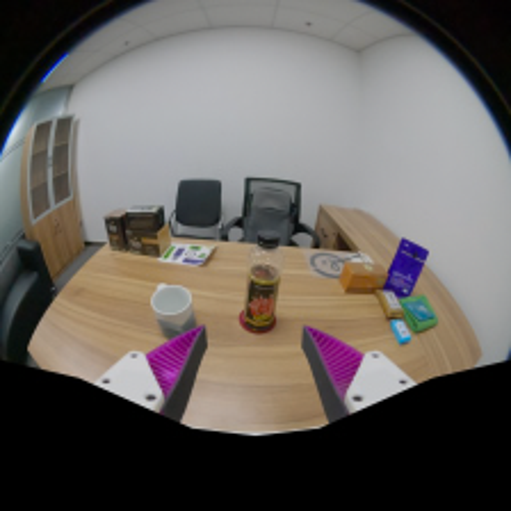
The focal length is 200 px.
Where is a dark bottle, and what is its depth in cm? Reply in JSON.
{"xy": [265, 258], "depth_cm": 35.8}
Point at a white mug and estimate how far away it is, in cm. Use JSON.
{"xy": [172, 306], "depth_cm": 42.8}
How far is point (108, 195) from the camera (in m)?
1.703
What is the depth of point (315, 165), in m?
1.606
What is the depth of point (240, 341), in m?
0.410
